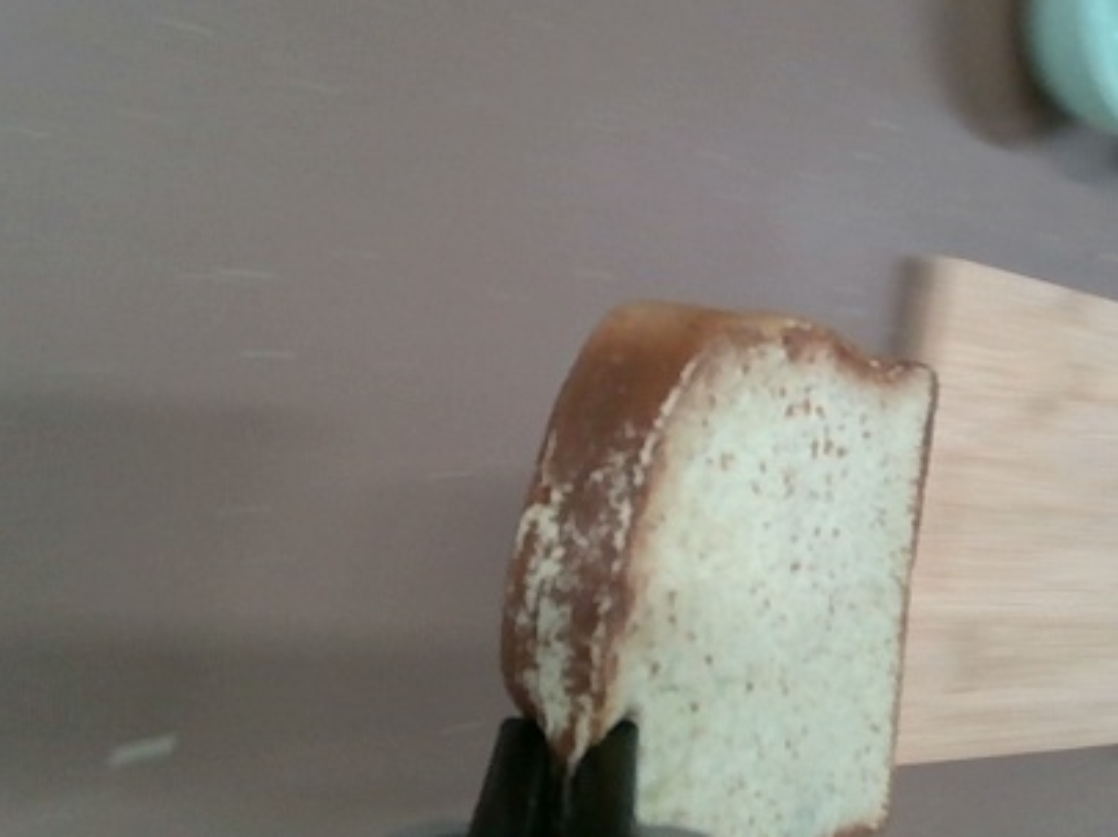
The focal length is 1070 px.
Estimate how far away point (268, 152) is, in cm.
34.0
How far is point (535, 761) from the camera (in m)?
0.146
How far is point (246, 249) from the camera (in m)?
0.340
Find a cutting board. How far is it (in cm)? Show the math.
Pixel: (1072, 461)
Edges: (1100, 745), (1109, 302)
Span in the image = √((1109 − 1100)² + (745 − 302)²) = 443 px
Physical span ≈ 24.3 cm
Distance from the camera = focal length × physical span / span in the image = 1070 × 24.3 / 443 = 58.7 cm
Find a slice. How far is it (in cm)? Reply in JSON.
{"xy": [720, 524], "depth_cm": 17.3}
